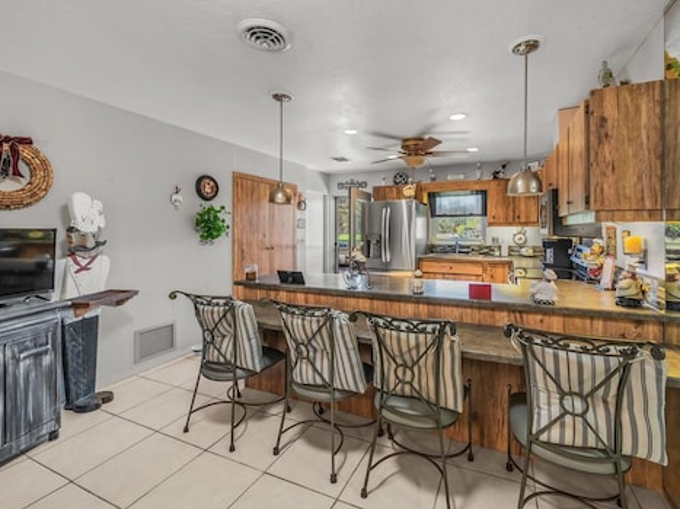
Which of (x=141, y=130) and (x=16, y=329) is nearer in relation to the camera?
(x=16, y=329)

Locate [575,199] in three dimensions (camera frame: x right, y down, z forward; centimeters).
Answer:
(151, -35, 197)

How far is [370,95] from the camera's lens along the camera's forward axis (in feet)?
9.10

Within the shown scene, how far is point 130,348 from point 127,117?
233cm

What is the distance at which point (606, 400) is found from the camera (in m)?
1.34

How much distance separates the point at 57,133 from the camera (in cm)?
298

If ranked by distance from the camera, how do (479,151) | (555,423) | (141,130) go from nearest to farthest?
(555,423) < (141,130) < (479,151)

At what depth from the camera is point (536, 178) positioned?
235 centimetres

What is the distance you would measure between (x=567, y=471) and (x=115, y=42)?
3.88m

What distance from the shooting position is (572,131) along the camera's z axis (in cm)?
201

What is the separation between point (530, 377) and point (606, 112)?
1.49 m

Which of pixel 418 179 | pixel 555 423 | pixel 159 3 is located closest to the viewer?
pixel 555 423

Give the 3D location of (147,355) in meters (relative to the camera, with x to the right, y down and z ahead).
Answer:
(-2.00, 1.05, 3.78)

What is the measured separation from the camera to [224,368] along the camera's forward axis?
245 cm

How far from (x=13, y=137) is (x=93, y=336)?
167 centimetres

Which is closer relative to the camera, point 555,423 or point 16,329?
point 555,423

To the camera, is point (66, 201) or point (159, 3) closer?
point (159, 3)

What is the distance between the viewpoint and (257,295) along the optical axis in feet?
10.7

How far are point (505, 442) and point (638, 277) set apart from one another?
137 cm

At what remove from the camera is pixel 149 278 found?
3.76 m

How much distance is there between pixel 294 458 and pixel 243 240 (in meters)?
3.28

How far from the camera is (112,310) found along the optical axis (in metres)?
3.46

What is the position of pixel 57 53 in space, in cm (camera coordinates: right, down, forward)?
(-186, -136, 233)
